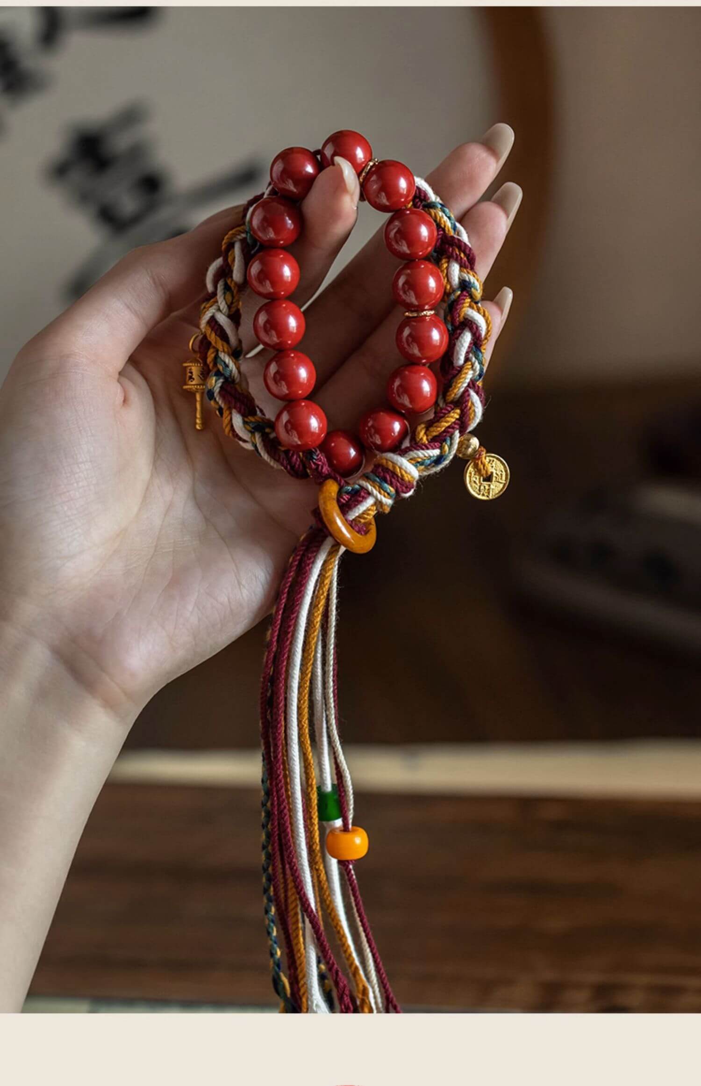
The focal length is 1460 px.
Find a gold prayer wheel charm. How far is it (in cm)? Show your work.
Position in the image: (196, 387)
Edge pixels: (193, 358), (200, 429)
Span in the image = √((200 − 193)² + (429 − 358)²) = 71 px
Physical span ≈ 1.8 cm
Distance = focal length × physical span / span in the image = 1460 × 1.8 / 71 = 37.0 cm
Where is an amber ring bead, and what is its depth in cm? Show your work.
Position in the image: (342, 523)
Edge pixels: (319, 488), (366, 553)
Span in the image = √((366 − 319)² + (553 − 488)²) = 80 px
Physical span ≈ 1.9 cm
Distance = focal length × physical span / span in the image = 1460 × 1.9 / 80 = 34.7 cm
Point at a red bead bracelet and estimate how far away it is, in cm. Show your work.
Position in the image: (342, 521)
Edge pixels: (309, 1010), (361, 137)
Span in the image = √((361 − 309)² + (1010 − 137)²) = 875 px
Physical span ≈ 21.4 cm
Distance = focal length × physical span / span in the image = 1460 × 21.4 / 875 = 35.7 cm
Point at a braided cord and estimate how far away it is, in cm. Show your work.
Position in the image: (425, 436)
Edge pixels: (201, 358), (481, 377)
Span in the image = √((481 − 201)² + (377 − 358)²) = 281 px
Physical span ≈ 6.9 cm
Distance = focal length × physical span / span in the image = 1460 × 6.9 / 281 = 35.9 cm
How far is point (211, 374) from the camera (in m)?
0.36
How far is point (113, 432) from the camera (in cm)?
36.6
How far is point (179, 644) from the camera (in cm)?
37.8
